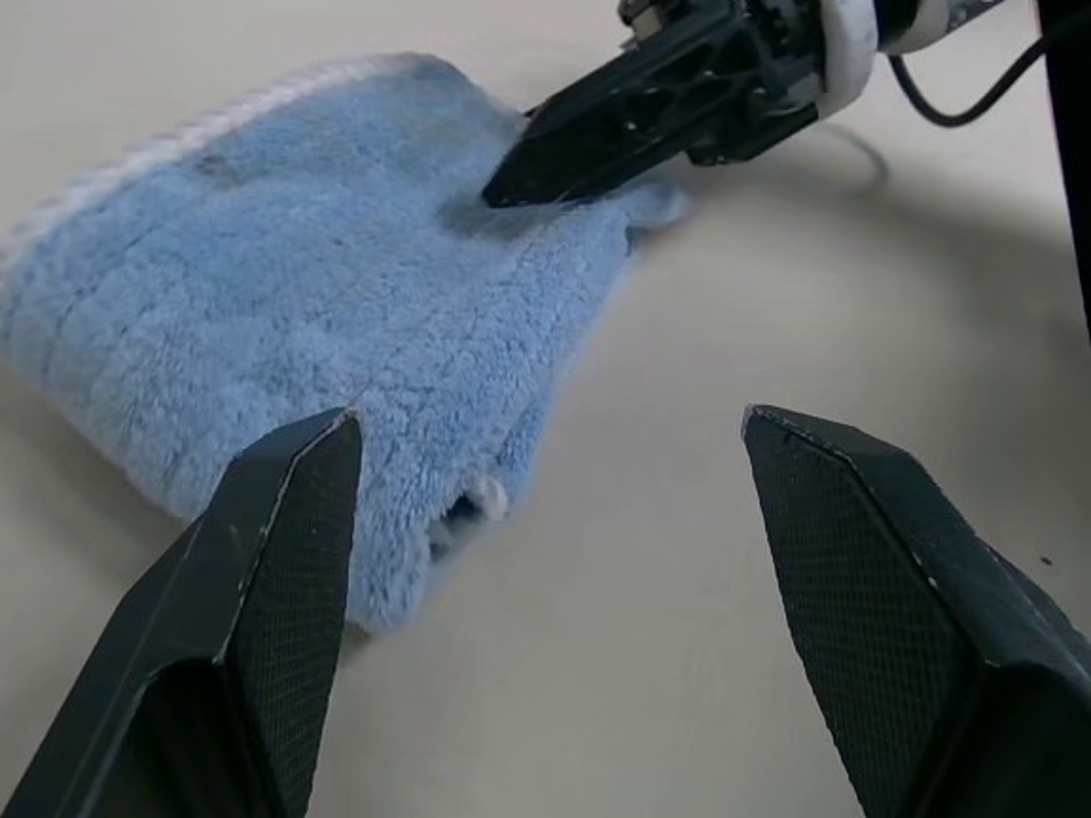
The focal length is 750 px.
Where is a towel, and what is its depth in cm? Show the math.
Position in the image: (298, 256)
Edge pixels: (117, 165), (542, 420)
Span in pixels = sqrt((542 - 117)**2 + (420 - 165)**2) = 496 px
Real span ~ 11.5 cm
Depth = focal length * real span / span in pixels = 750 * 11.5 / 496 = 17.4 cm
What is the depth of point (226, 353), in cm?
15.2
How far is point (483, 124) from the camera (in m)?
0.233
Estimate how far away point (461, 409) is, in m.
0.156
